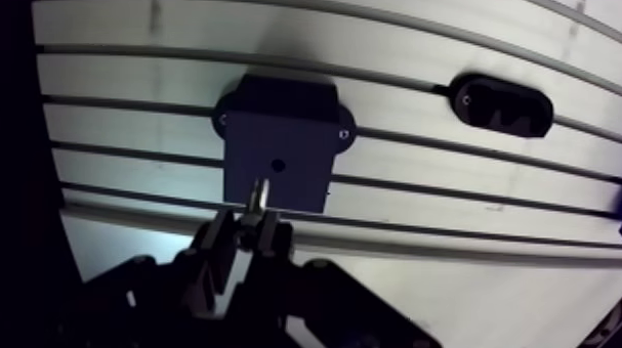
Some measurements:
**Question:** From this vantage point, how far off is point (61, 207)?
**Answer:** Close to 375 millimeters.

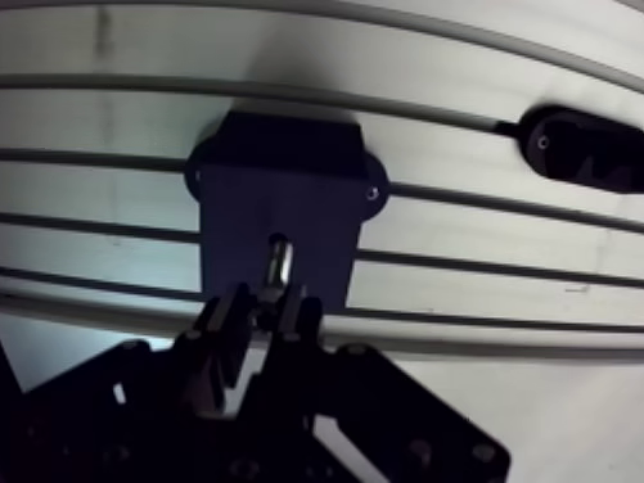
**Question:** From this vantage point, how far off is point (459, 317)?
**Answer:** Close to 360 millimeters.

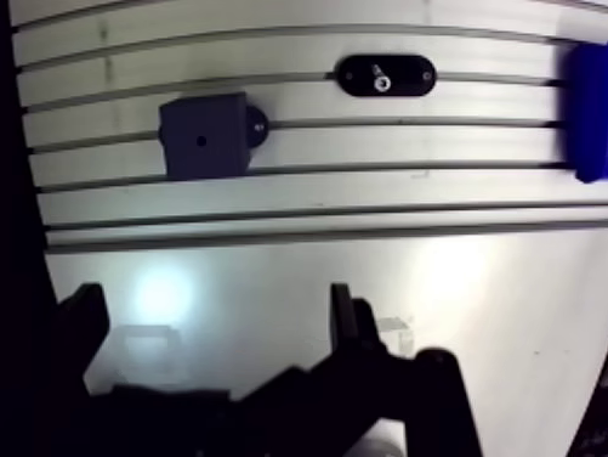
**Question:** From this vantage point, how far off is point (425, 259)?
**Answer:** Close to 534 millimeters.

